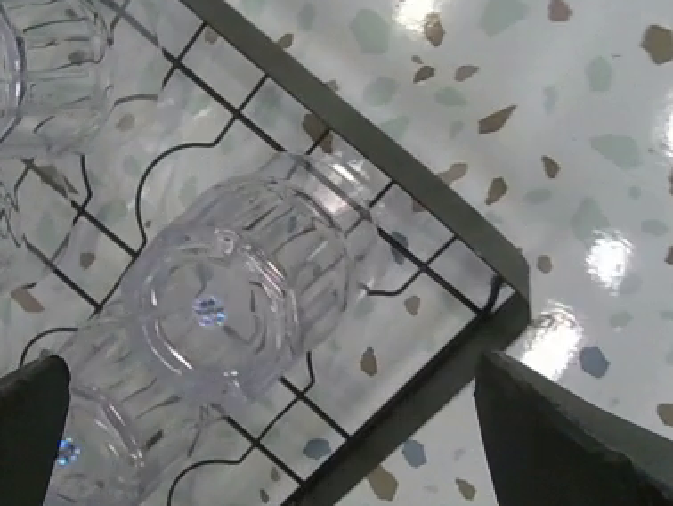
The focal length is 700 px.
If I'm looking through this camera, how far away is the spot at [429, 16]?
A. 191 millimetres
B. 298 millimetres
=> B
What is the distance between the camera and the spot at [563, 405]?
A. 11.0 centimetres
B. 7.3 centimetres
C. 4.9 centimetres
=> A
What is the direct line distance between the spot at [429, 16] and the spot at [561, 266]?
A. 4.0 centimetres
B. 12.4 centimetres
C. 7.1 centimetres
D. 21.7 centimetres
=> B
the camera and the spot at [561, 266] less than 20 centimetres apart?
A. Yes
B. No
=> B
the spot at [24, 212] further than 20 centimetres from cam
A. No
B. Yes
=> B
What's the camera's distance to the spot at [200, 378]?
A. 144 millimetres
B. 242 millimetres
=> B
